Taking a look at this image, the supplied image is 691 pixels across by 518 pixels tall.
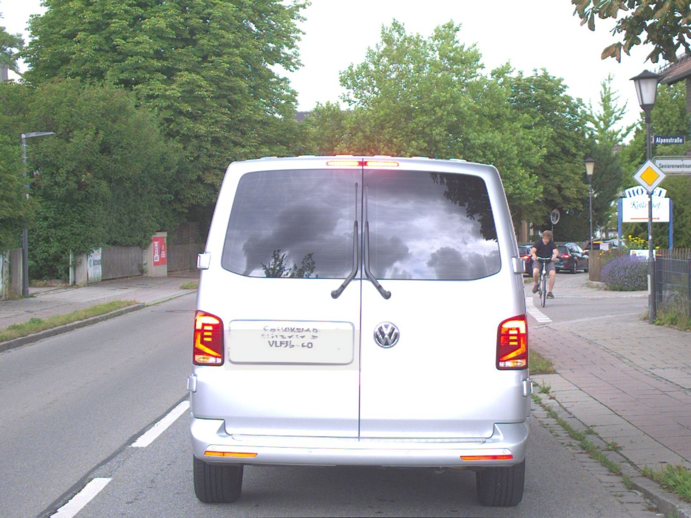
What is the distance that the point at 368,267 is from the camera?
7.63 m

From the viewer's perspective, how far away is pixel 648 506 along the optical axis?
858 centimetres

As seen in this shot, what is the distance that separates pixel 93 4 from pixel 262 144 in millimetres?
7852

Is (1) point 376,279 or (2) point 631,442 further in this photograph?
(2) point 631,442

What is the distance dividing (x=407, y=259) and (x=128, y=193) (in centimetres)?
3767

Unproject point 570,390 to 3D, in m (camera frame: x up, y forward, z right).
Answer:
(-1.33, 14.99, 2.28)

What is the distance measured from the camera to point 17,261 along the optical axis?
1276 inches

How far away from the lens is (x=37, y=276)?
34.2 m

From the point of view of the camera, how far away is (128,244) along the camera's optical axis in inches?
1838

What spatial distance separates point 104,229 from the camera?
137ft

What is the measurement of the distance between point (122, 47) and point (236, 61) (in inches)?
161

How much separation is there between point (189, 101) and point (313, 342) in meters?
45.2

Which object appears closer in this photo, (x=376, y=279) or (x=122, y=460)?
(x=376, y=279)

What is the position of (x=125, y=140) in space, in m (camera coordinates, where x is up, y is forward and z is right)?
(3.27, 41.18, -6.13)

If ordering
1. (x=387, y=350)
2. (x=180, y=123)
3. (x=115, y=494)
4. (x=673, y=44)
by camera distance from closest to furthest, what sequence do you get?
(x=387, y=350)
(x=115, y=494)
(x=673, y=44)
(x=180, y=123)

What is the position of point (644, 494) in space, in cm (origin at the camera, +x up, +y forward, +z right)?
(-143, 900, 182)

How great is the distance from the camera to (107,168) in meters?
41.3

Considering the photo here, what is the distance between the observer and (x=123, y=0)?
175 feet

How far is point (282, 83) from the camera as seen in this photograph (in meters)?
58.9

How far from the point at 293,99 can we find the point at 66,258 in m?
19.2

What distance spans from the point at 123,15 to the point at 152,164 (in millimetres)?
13898

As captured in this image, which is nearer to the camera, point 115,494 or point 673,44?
point 115,494

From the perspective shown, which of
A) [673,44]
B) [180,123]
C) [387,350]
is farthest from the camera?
[180,123]
